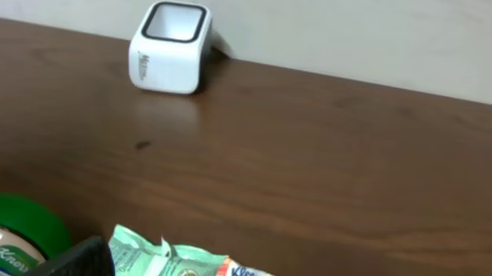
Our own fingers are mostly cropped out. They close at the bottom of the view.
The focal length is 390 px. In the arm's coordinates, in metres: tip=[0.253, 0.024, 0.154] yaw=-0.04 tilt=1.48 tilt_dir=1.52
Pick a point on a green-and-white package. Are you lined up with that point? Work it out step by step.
Green-and-white package: pixel (165, 273)
Where the gripper would land if lowered straight down: below the picture
Offset right in the picture ≈ -0.071 m
Offset up in the picture ≈ 0.094 m
Picture right, in the arm's axes = (cos(yaw), sin(yaw)) = (cos(-0.04), sin(-0.04)) = (0.999, -0.040)
Picture up, in the arm's axes = (-sin(yaw), cos(yaw)) = (0.040, 0.999)
Move = offset right × picture right + offset up × picture up = -0.071 × (0.999, -0.040) + 0.094 × (0.040, 0.999) = (-0.067, 0.097) m
Goal = tip + move = (0.253, 0.024) + (-0.067, 0.097) = (0.186, 0.121) m
Distance to move = √((-0.067)² + 0.097²) = 0.118 m
Lined up (within 0.02 m)? 0.118 ≥ 0.02, so no
